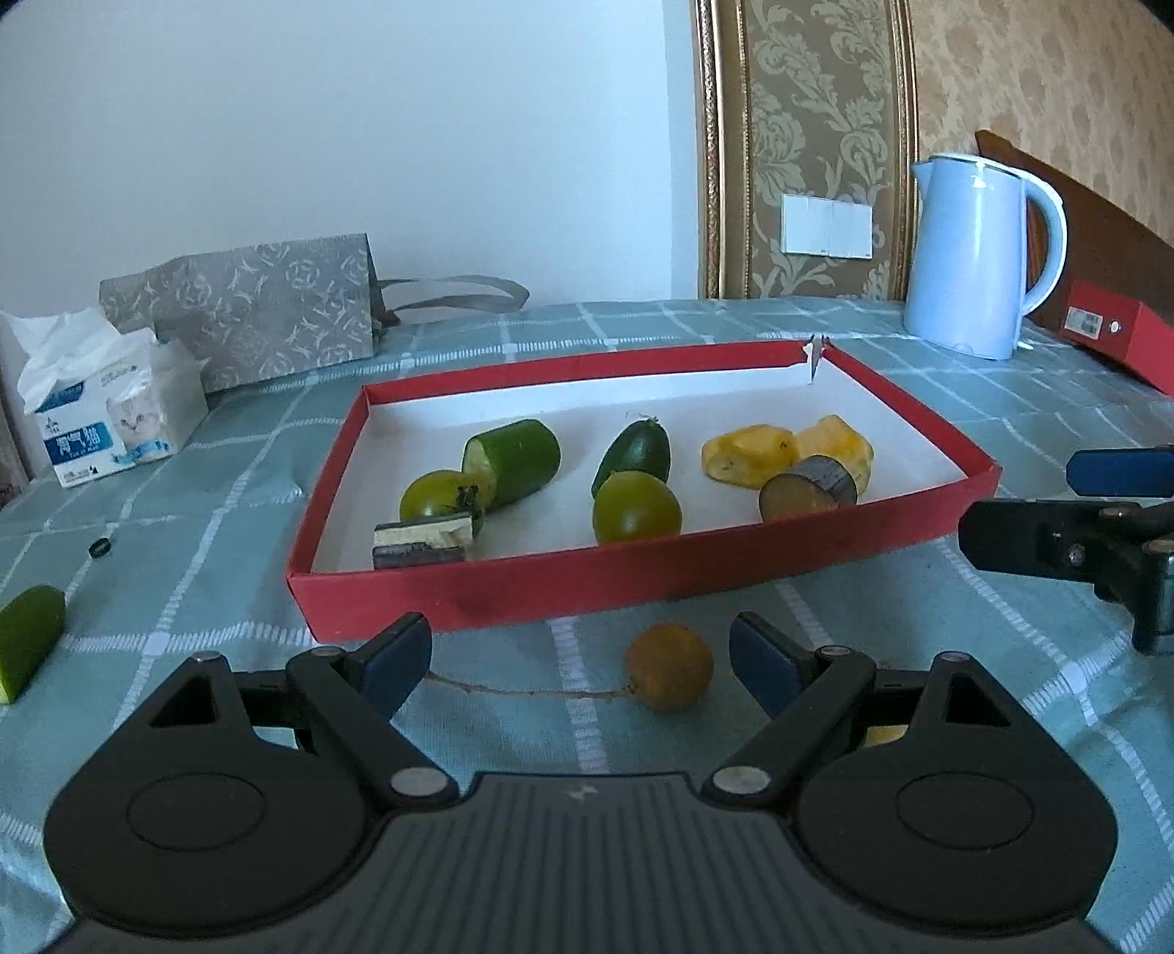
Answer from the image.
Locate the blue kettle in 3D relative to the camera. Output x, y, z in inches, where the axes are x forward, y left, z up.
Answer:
(17.8, -17.5, 10.2)
